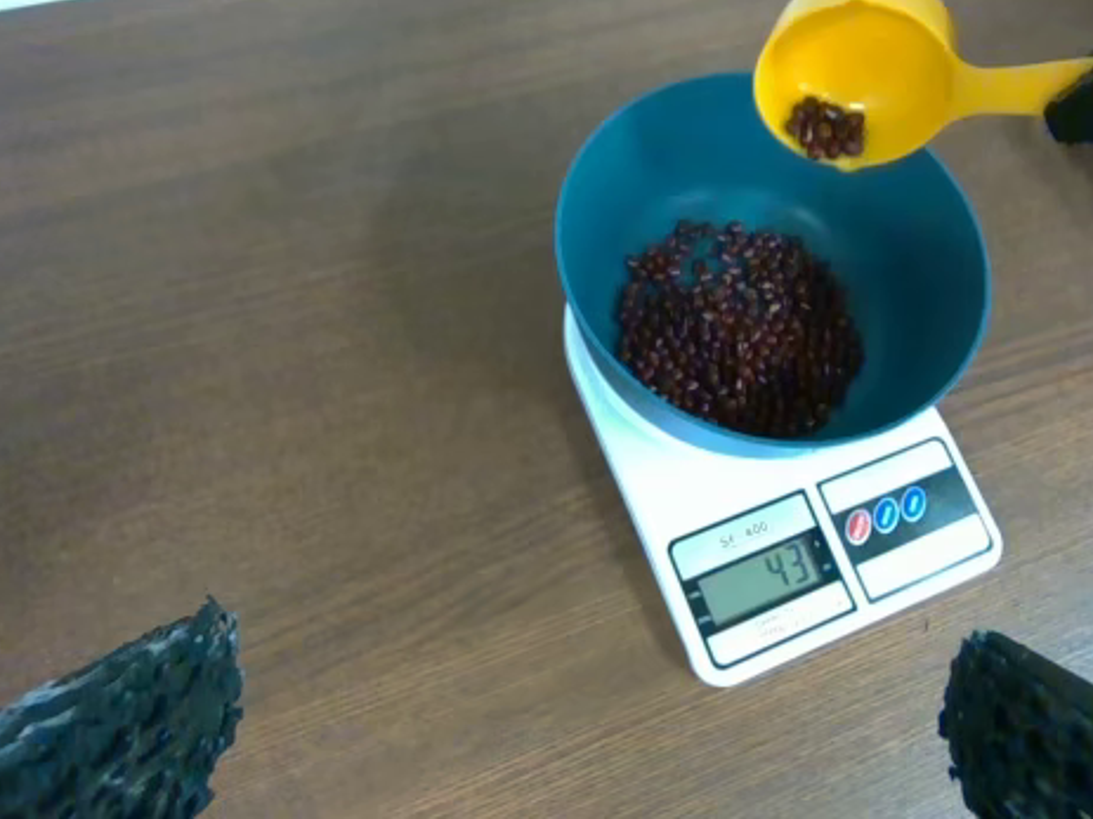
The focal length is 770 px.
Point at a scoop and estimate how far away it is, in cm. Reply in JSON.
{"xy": [858, 53], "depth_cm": 24.8}
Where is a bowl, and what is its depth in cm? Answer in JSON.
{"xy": [681, 159], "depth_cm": 35.0}
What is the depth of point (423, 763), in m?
0.302
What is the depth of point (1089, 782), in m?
0.073
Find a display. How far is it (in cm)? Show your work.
Pixel: (775, 572)
Edge pixels: (706, 604), (812, 558)
Apparent span = sqrt((812 - 706)^2 + (604 - 558)^2) = 116 px
Real span: about 5.1 cm
Distance from the camera = focal length * real span / apparent span = 770 * 5.1 / 116 = 33.9 cm
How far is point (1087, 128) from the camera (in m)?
0.235
